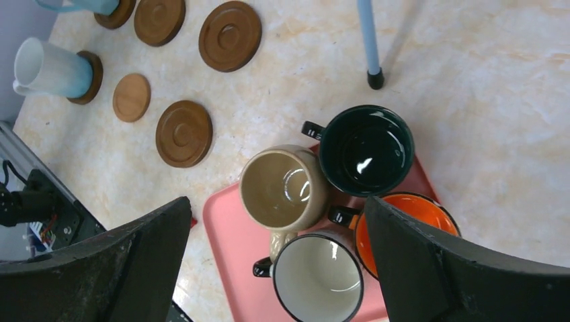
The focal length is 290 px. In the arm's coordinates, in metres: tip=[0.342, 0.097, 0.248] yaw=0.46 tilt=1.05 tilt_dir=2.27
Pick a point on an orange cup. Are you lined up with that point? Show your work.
Orange cup: pixel (414, 204)
Where the gripper would land if it went straight down: (349, 202)
Gap right in the picture ≈ 0.069 m
Gap up in the picture ≈ -0.002 m
Picture right, in the arm's axes = (cos(yaw), sin(yaw)) = (cos(0.46), sin(0.46)) = (0.896, 0.444)
Picture up, in the arm's axes = (-sin(yaw), cos(yaw)) = (-0.444, 0.896)
Move = gap right · picture right + gap up · picture up = 0.069 · (0.896, 0.444) + (-0.002) · (-0.444, 0.896) = (0.063, 0.029) m
Goal = tip + move = (0.342, 0.097) + (0.063, 0.029) = (0.405, 0.126) m
Length of the move = √(0.063² + 0.029²) = 0.069 m
Lined up (within 0.02 m)? 0.069 ≥ 0.02, so no
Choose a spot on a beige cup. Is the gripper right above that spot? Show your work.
Beige cup: pixel (283, 186)
Where the gripper would land if it went straight down: (349, 202)
Gap right in the picture ≈ -0.073 m
Gap up in the picture ≈ 0.019 m
Picture right, in the arm's axes = (cos(yaw), sin(yaw)) = (cos(0.46), sin(0.46)) = (0.896, 0.444)
Picture up, in the arm's axes = (-sin(yaw), cos(yaw)) = (-0.444, 0.896)
Move = gap right · picture right + gap up · picture up = -0.073 · (0.896, 0.444) + 0.019 · (-0.444, 0.896) = (-0.074, -0.015) m
Goal = tip + move = (0.342, 0.097) + (-0.074, -0.015) = (0.268, 0.082) m
Length of the move = √((-0.074)² + (-0.015)²) = 0.076 m
Lined up (within 0.02 m)? 0.076 ≥ 0.02, so no
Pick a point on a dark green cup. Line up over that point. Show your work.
Dark green cup: pixel (367, 140)
Where the gripper would land if it went straight down: (349, 202)
Gap right in the picture ≈ 0.023 m
Gap up in the picture ≈ 0.074 m
Picture right, in the arm's axes = (cos(yaw), sin(yaw)) = (cos(0.46), sin(0.46)) = (0.896, 0.444)
Picture up, in the arm's axes = (-sin(yaw), cos(yaw)) = (-0.444, 0.896)
Move = gap right · picture right + gap up · picture up = 0.023 · (0.896, 0.444) + 0.074 · (-0.444, 0.896) = (-0.012, 0.077) m
Goal = tip + move = (0.342, 0.097) + (-0.012, 0.077) = (0.330, 0.174) m
Length of the move = √((-0.012)² + 0.077²) = 0.078 m
Lined up before moving (within 0.02 m)? 0.078 ≥ 0.02, so no
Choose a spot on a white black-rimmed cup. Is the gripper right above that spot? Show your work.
White black-rimmed cup: pixel (315, 272)
Where the gripper would land if it went straight down: (349, 202)
Gap right in the picture ≈ -0.025 m
Gap up in the picture ≈ -0.070 m
Picture right, in the arm's axes = (cos(yaw), sin(yaw)) = (cos(0.46), sin(0.46)) = (0.896, 0.444)
Picture up, in the arm's axes = (-sin(yaw), cos(yaw)) = (-0.444, 0.896)
Move = gap right · picture right + gap up · picture up = -0.025 · (0.896, 0.444) + (-0.070) · (-0.444, 0.896) = (0.009, -0.074) m
Goal = tip + move = (0.342, 0.097) + (0.009, -0.074) = (0.351, 0.023) m
Length of the move = √(0.009² + (-0.074)²) = 0.075 m
Lined up (within 0.02 m)? 0.075 ≥ 0.02, so no
